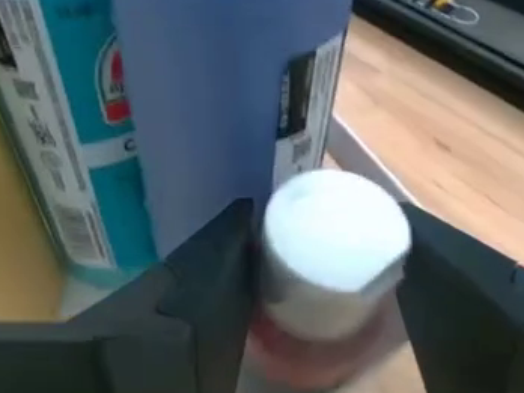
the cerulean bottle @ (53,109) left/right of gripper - left
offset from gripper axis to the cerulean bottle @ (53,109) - left by 6.7 centimetres, up by 2.5 centimetres
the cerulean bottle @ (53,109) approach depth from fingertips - 1.9 centimetres
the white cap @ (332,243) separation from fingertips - 2.1 centimetres
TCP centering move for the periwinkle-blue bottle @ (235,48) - left by 1.9 centimetres, up by 4.4 centimetres
